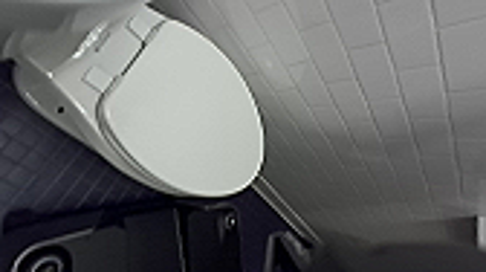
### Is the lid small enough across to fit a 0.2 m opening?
No

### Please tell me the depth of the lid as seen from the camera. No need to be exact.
~0.56 m

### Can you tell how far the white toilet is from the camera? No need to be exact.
~0.49 m

